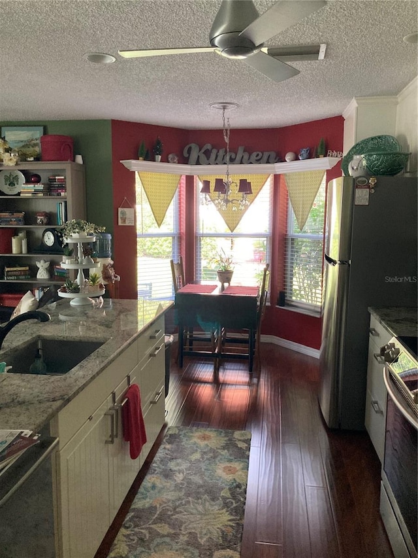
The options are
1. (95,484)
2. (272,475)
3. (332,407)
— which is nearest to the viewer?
(95,484)

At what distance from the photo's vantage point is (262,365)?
4684 mm

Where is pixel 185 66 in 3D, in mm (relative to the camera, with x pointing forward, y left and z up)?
(2996, 161, 1435)

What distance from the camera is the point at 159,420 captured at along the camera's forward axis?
306 centimetres

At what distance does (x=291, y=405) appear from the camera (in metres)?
3.68

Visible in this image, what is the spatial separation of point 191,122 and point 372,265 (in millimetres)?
2817

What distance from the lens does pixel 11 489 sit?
125cm

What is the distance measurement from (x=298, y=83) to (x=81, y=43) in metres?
1.65

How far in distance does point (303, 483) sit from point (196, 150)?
3.86 meters

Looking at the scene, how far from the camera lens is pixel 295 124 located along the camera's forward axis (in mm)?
4980

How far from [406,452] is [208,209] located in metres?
4.00

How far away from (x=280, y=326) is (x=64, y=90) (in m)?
3.40

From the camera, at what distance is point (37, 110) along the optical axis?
4.32 meters

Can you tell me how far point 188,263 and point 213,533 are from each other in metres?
3.67

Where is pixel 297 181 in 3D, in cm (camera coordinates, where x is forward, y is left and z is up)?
(499, -100, 110)

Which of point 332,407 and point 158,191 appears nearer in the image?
point 332,407

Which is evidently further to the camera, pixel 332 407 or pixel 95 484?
pixel 332 407

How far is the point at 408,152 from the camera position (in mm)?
3477

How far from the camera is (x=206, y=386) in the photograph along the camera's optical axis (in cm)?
406

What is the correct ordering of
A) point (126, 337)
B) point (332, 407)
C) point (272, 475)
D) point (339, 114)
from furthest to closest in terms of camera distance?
point (339, 114)
point (332, 407)
point (272, 475)
point (126, 337)

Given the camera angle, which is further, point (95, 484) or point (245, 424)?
point (245, 424)

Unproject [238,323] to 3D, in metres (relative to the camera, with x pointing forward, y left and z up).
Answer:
(4.32, -0.28, -0.43)

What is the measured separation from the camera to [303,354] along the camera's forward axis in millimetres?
5039
